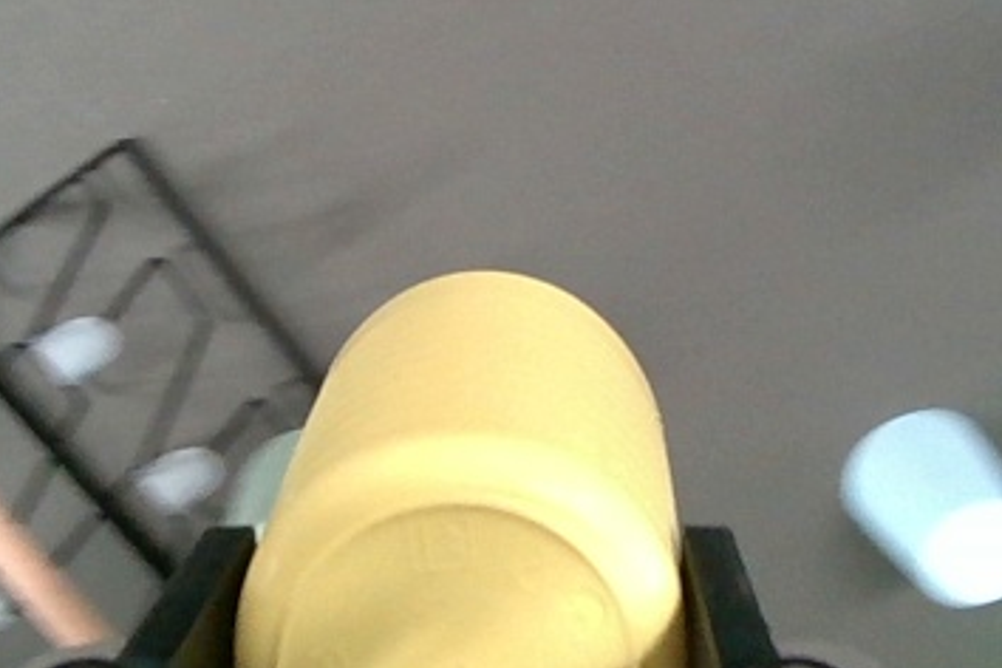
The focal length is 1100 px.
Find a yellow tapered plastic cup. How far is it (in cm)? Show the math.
Pixel: (462, 635)
Endpoints: (247, 577), (677, 577)
Apparent size = 677 − 247 = 430 px
Actual size ≈ 5.3 cm
Depth = focal length × actual size / apparent size = 1100 × 5.3 / 430 = 13.6 cm
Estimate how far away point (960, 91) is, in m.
0.553
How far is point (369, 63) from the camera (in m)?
0.523
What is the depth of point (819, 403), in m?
0.592
